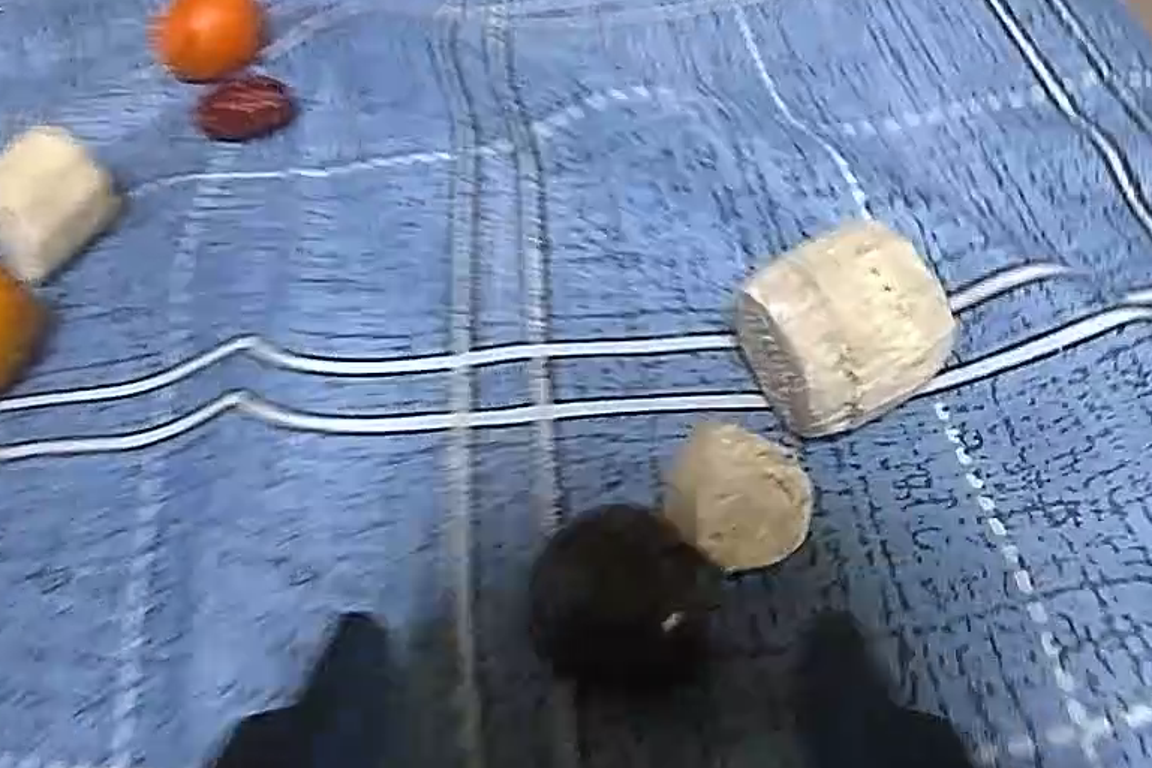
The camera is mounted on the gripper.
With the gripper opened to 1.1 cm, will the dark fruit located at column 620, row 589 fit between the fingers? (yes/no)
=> No.
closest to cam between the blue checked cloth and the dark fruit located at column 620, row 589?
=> The dark fruit.
